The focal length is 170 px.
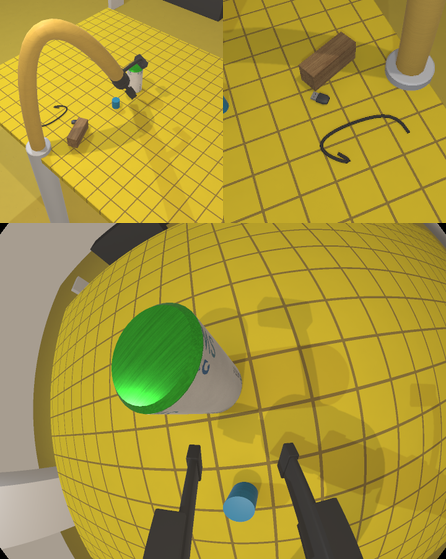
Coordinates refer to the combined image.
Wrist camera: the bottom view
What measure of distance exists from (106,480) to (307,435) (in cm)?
34.4

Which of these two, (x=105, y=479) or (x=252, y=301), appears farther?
(x=105, y=479)

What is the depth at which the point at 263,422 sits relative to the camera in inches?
7.05

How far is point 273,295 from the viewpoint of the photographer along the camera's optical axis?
192 millimetres

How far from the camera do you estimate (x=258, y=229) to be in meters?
0.214

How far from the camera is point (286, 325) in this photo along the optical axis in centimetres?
18.4

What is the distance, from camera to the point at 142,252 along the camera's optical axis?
0.298m

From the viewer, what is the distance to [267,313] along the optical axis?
0.192 m

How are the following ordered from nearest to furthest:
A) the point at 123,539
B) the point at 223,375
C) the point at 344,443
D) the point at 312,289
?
the point at 223,375
the point at 344,443
the point at 312,289
the point at 123,539

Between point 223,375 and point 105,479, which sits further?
point 105,479

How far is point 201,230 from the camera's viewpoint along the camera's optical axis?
251 mm

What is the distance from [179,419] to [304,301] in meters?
0.223

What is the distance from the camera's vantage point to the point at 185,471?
19.7 cm

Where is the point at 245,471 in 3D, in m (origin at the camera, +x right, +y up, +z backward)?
(0.026, -0.092, -0.177)

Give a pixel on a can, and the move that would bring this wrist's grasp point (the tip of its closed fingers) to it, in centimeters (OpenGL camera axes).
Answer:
(172, 364), offset (-3.8, 6.4, 5.0)

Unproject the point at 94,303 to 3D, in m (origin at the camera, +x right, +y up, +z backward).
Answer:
(-0.344, 0.234, -0.321)

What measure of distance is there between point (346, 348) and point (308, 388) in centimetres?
7.2

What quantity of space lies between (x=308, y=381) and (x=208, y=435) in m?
0.130

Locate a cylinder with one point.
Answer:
(241, 503)
